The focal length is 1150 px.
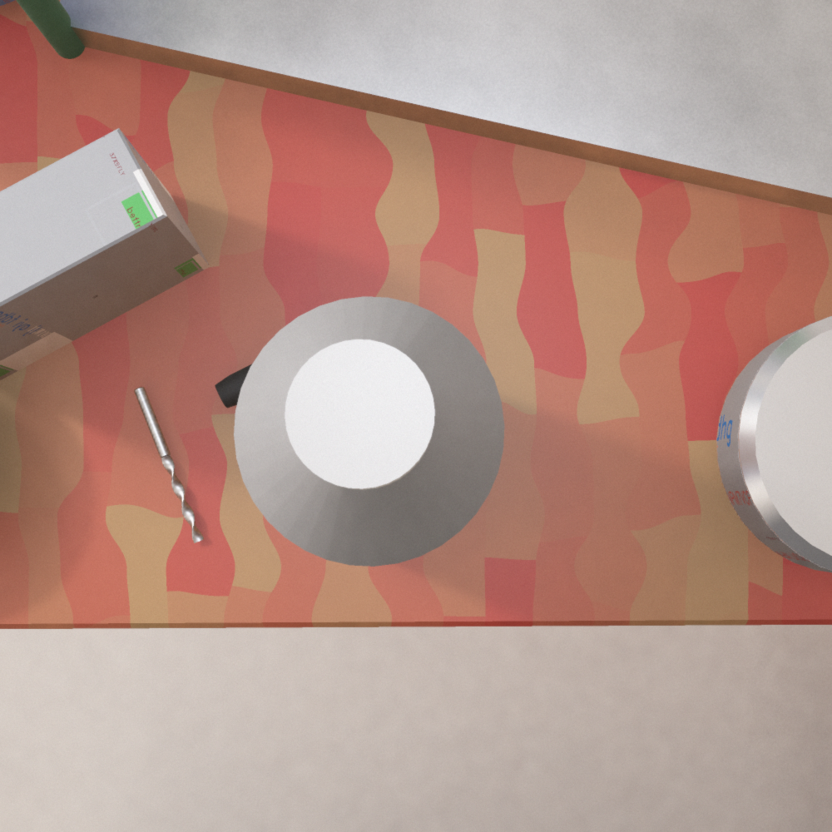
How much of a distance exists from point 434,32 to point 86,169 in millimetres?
131

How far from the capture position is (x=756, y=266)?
1.315 ft

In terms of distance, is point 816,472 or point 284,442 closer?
point 284,442

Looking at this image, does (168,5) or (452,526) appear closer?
(452,526)

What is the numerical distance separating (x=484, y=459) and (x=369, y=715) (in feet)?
2.90

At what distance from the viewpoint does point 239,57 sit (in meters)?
0.39

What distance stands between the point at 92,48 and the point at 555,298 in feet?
0.61

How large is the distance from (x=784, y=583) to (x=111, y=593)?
0.23 metres

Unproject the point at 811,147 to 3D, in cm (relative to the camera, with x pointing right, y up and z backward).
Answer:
(13.3, 9.0, -38.6)

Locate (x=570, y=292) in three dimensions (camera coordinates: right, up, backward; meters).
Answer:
(0.054, 0.043, -0.400)

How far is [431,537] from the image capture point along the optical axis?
273 millimetres

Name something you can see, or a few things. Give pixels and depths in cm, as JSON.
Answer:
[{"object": "bottle", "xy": [368, 431], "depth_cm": 23.0}]

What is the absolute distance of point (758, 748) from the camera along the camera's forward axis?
110.7 centimetres

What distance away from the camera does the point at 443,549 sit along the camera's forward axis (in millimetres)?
393

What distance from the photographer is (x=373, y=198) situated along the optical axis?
1.320 feet

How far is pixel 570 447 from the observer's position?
39.6 cm

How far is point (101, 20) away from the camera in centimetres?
38.9

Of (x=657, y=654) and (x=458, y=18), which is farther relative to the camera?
(x=657, y=654)
